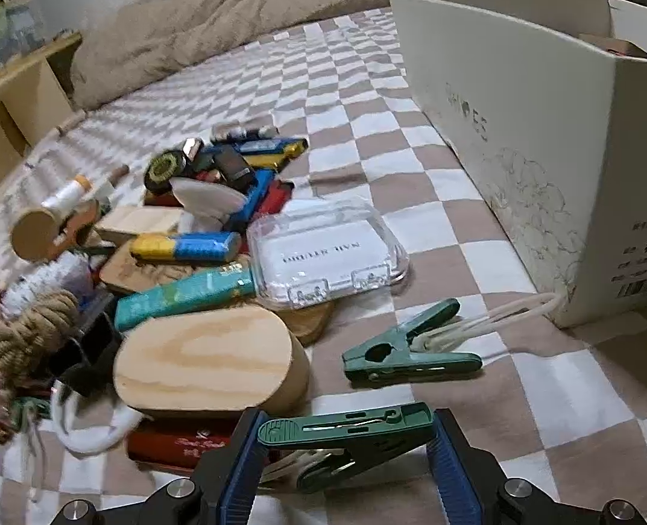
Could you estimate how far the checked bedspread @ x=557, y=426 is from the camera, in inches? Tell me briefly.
Roughly 4.0 in from the viewpoint.
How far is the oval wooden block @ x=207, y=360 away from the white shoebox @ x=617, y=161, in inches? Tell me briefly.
Approximately 6.3 in.
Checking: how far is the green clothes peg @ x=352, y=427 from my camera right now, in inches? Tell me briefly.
Around 3.9 in.
